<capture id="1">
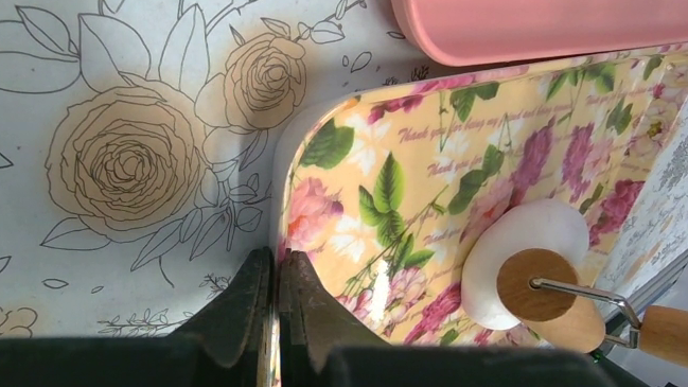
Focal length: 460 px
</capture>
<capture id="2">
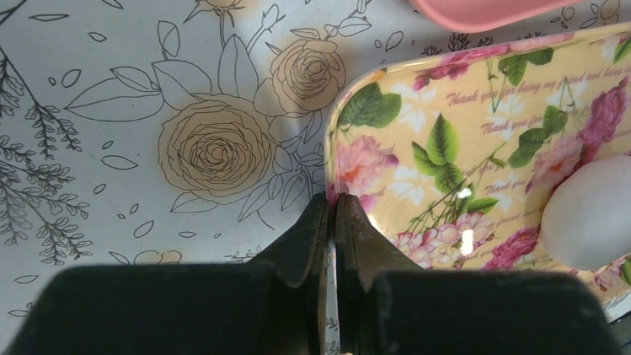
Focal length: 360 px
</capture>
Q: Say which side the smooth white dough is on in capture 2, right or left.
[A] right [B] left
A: [A] right
